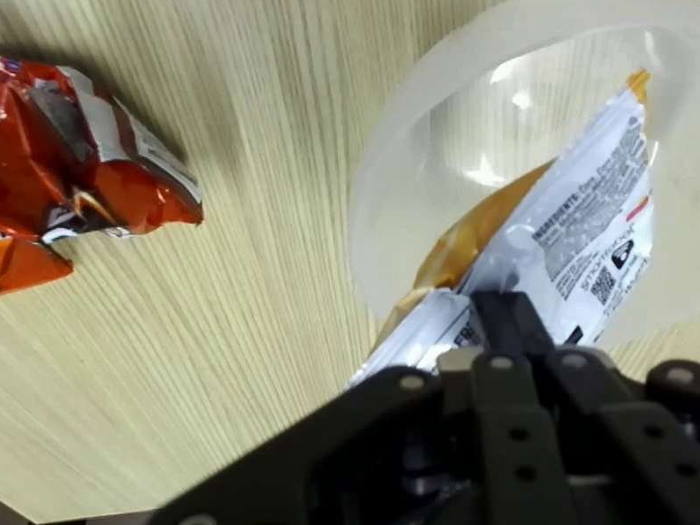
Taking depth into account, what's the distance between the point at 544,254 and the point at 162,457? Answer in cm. Straight line: 53.3 cm.
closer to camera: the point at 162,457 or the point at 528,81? It's the point at 528,81.
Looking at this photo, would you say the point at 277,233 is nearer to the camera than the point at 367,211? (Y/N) N
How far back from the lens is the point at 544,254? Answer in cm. About 16.7 cm from the camera.
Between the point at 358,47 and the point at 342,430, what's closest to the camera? I'd say the point at 342,430.
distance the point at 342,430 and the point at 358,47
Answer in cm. Somewhere around 23.2 cm.
